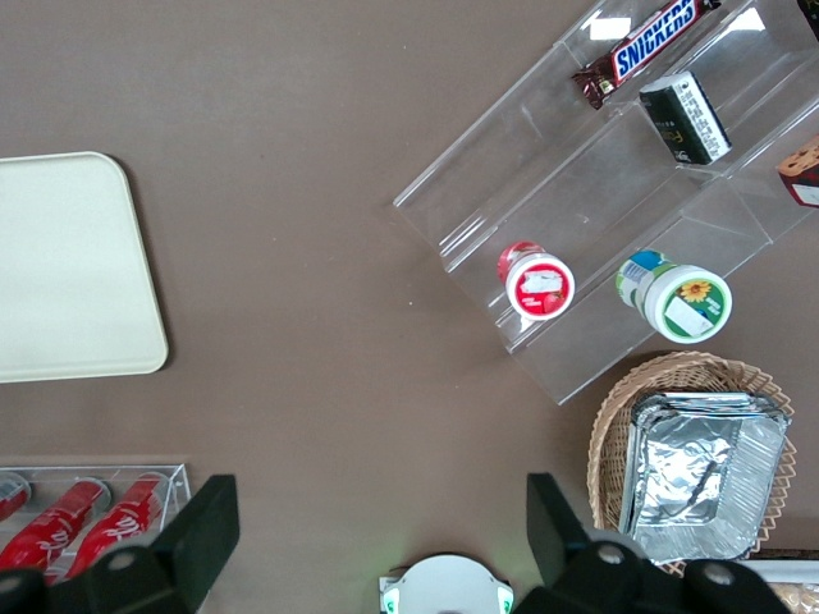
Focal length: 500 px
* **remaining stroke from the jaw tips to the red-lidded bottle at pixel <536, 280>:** 256 mm.
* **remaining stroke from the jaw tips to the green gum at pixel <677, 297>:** 195 mm.
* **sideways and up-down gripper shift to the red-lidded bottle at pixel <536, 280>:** 107 mm right / 43 mm up.
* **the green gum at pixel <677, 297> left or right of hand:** Right.
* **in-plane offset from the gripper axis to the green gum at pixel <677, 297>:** 192 mm right / 36 mm up.
